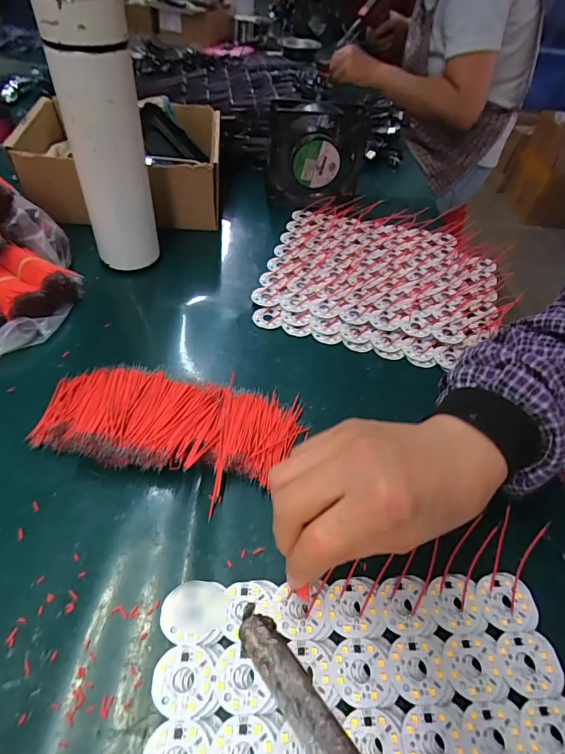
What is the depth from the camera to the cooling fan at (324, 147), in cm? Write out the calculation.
Opposite edges: (298, 101), (298, 207)
Real size parallel to the image plane ≈ 14.0 cm
Size in pixels = 207 - 101 = 106 px
Focal length ≈ 420 px
Distance = focal length · real size / size in pixels = 420 · 14.0 / 106 = 55.5 cm
